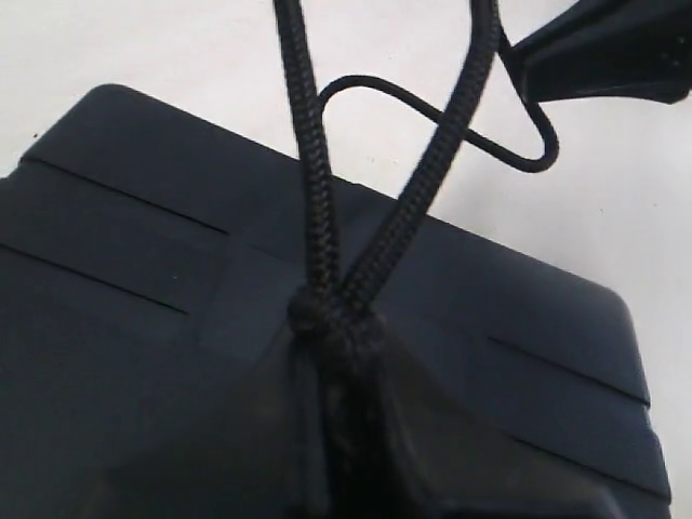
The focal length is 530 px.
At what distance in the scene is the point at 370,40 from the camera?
1.567 feet

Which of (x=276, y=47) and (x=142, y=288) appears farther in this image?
(x=276, y=47)

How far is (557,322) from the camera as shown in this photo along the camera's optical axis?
0.216 metres

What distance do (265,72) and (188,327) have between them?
26.9 cm

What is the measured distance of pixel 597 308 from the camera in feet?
0.757

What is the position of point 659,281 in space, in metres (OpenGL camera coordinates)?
(0.232, -0.034, -0.396)

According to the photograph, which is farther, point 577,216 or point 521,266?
point 577,216

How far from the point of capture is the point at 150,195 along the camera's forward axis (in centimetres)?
19.0

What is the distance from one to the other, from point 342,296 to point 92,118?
0.152 metres

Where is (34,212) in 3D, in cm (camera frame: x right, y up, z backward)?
(-9.8, 0.7, -17.1)

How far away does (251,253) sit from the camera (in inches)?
7.35

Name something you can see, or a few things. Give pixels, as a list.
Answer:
- cord (325,216)

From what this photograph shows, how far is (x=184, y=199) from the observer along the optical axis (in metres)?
0.194

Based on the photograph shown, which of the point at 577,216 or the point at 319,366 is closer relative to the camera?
the point at 319,366

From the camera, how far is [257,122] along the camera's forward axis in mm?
348

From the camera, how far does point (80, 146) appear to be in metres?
0.195

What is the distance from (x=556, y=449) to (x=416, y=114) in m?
0.299

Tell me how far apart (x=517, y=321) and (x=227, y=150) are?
0.135 m
